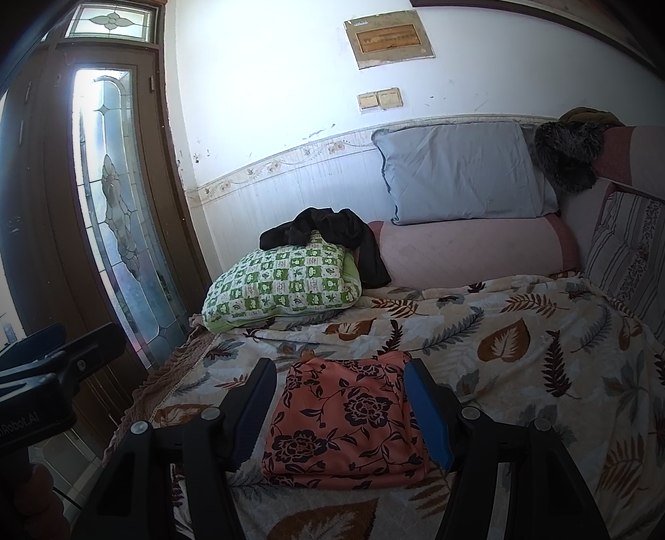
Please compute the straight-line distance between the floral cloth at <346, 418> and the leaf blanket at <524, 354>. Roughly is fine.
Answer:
Roughly 39cm in a straight line.
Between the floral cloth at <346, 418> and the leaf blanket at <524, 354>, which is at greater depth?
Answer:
The leaf blanket, by depth.
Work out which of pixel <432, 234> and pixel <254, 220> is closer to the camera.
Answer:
Pixel <432, 234> is nearer.
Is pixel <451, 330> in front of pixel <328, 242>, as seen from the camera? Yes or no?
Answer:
yes
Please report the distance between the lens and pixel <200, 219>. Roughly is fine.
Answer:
127cm from the camera.
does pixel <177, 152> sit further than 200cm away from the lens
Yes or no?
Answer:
no
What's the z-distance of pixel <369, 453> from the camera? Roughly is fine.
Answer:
It's 28cm away.
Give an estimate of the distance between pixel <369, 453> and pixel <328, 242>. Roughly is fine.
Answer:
The distance is about 67cm.
